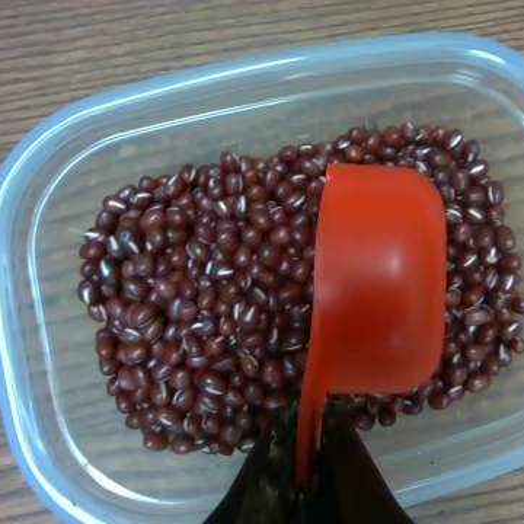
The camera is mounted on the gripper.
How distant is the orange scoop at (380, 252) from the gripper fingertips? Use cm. about 3.8 centimeters
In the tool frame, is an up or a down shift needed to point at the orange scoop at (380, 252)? up
